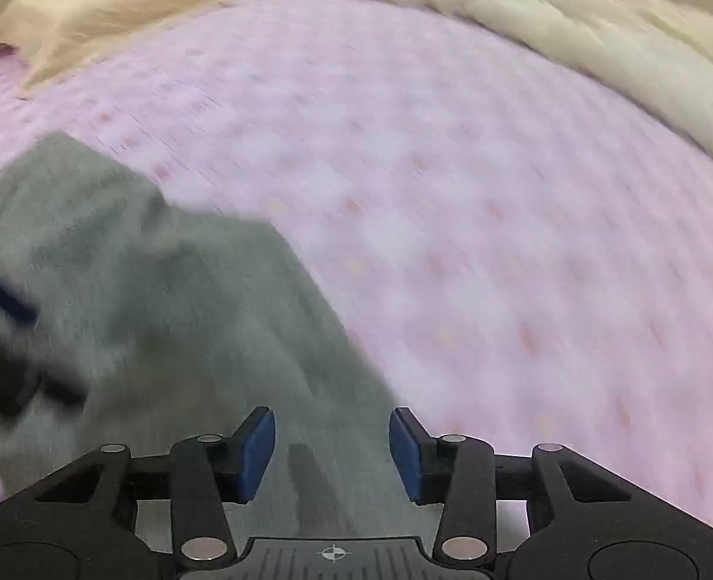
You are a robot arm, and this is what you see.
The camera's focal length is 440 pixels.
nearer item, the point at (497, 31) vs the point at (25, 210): the point at (25, 210)
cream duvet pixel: (602, 35)
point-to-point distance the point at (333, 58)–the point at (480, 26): 36 centimeters
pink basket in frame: no
